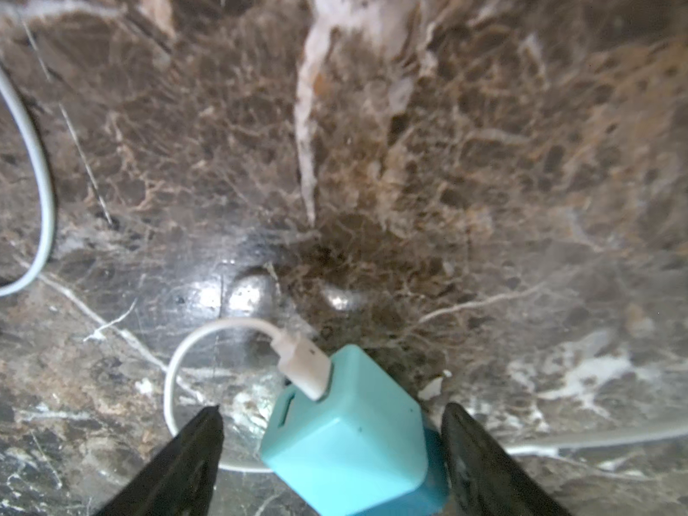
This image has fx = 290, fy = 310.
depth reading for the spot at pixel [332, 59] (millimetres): 66
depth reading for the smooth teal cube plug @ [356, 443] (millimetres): 77
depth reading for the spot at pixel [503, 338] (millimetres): 91
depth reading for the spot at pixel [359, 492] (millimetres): 85
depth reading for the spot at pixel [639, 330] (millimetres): 86
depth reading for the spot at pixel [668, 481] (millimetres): 108
